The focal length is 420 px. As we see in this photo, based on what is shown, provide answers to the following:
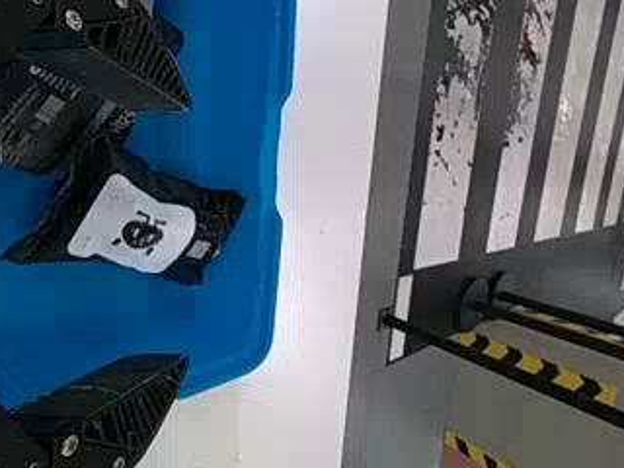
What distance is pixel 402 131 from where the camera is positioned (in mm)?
1682

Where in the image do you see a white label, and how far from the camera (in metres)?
(139, 229), 0.253 metres

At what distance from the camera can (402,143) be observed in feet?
5.564

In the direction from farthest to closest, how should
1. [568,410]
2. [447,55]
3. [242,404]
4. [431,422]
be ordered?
[431,422]
[568,410]
[447,55]
[242,404]

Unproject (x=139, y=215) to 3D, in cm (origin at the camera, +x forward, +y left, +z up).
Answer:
(24.9, 9.8, 1.1)

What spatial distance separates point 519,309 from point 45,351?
300.8cm

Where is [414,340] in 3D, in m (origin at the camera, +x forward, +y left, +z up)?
(2.060, -0.509, -0.528)

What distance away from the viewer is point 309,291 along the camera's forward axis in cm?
44.6

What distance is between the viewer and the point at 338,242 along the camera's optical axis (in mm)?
461

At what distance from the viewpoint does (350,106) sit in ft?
1.421

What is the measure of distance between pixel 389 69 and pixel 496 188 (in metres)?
1.142

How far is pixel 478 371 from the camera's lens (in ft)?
7.666

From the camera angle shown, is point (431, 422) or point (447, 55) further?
point (431, 422)

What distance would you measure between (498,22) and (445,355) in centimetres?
176.1

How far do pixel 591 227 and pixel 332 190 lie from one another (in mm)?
4305

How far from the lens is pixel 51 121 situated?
0.787ft

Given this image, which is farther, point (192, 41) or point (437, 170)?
point (437, 170)

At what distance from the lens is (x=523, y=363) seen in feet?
7.099
